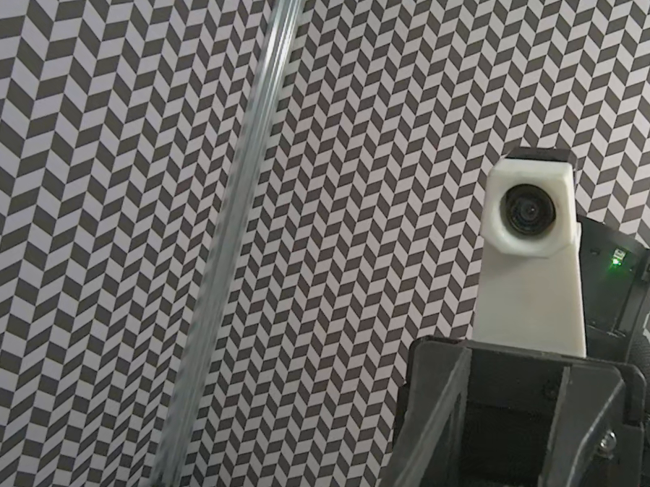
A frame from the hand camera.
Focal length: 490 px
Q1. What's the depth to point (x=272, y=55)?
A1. 31.3 inches

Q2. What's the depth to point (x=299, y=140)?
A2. 31.5 inches

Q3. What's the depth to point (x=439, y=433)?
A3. 6.4 inches

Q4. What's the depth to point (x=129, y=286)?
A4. 29.4 inches

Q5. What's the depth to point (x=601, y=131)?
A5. 23.2 inches

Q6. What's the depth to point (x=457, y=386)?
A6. 7.2 inches

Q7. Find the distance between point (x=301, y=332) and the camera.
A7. 31.8 inches

